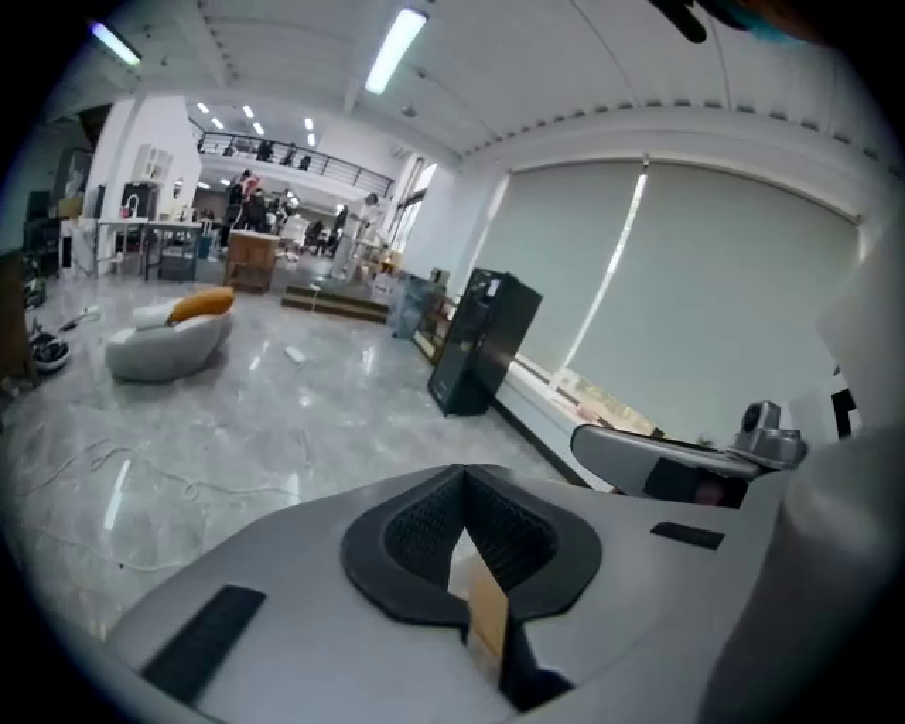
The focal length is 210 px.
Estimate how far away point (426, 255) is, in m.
3.386
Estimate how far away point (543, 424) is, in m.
1.502
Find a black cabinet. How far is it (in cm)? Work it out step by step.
Pixel: (481, 340)
Edge pixels: (444, 413), (512, 276)
Apparent span = √((512 - 444)² + (413 - 276)²) = 153 px
True span ≈ 103.3 cm
Depth = focal length × true span / apparent span = 210 × 103.3 / 153 = 141.8 cm
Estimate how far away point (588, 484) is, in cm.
115.9
